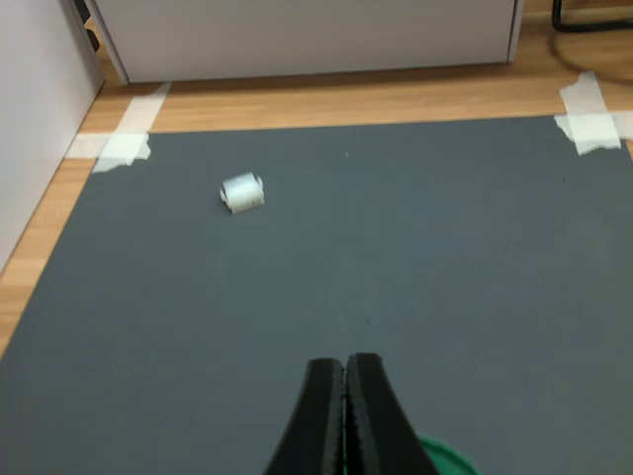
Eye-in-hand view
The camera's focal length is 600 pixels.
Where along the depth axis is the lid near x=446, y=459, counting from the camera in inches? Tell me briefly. Depth: 11.5 in.
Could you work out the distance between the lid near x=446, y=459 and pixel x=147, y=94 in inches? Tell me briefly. Best guess: 16.0 in.
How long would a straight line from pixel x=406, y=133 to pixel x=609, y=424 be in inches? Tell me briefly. Somewhere around 9.8 in.
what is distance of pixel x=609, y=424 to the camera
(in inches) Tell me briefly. It's roughly 11.7 in from the lens.
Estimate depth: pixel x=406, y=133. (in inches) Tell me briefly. It's roughly 18.2 in from the lens.
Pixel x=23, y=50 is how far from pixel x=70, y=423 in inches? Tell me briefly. I get 10.9 in.
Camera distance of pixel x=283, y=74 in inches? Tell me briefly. I'd say 21.1 in.
